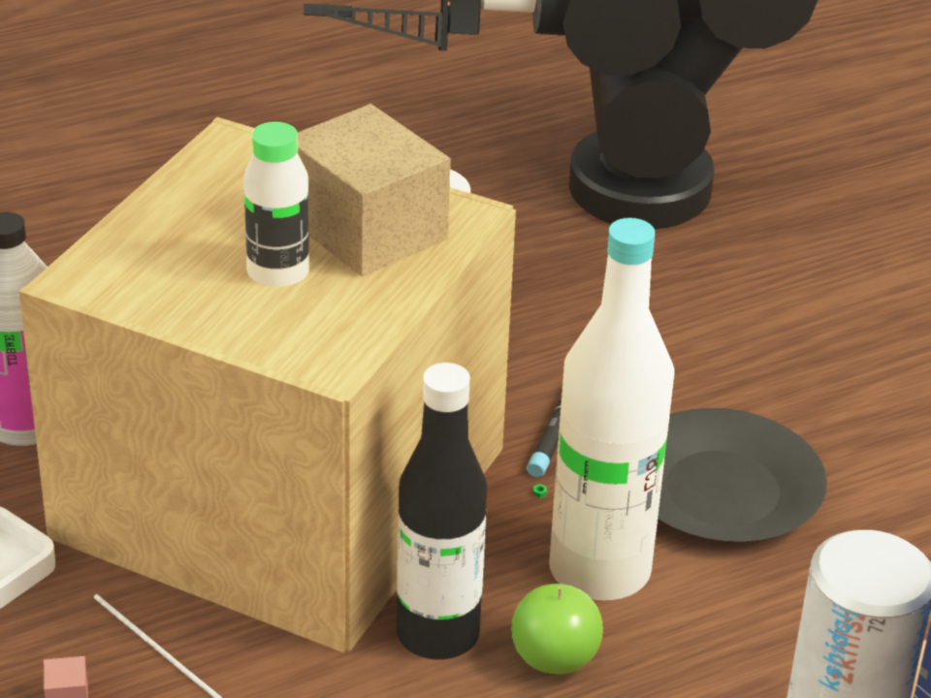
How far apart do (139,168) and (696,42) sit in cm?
53.2

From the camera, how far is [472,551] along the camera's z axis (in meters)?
1.484

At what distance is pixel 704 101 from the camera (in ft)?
6.262

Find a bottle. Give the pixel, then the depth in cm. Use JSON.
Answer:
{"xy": [276, 207], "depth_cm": 145.7}

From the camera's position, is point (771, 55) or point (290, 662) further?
point (771, 55)

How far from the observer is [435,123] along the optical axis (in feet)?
6.893

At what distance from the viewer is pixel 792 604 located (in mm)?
1591

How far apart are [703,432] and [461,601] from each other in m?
0.311

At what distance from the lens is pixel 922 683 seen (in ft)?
3.777

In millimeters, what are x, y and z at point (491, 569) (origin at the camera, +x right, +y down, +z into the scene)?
(19, 163, 1611)

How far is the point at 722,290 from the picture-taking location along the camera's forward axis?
1899mm

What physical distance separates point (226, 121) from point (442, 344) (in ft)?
0.903

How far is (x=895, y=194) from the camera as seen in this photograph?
2028mm

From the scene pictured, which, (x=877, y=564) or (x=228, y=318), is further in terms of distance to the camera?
(x=228, y=318)

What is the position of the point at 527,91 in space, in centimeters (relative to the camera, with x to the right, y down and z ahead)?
(6.1, -25.5, 215.4)

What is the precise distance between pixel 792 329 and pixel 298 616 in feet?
1.803

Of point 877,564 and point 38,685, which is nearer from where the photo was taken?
point 877,564

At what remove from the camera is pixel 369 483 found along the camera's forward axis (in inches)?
58.09
